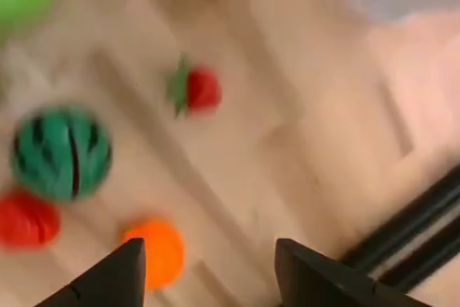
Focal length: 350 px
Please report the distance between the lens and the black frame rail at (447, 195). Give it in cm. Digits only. 33.8
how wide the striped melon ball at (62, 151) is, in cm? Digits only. 5.7
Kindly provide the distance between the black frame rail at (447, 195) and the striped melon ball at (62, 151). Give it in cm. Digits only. 35.3
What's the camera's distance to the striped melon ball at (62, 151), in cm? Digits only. 20.1
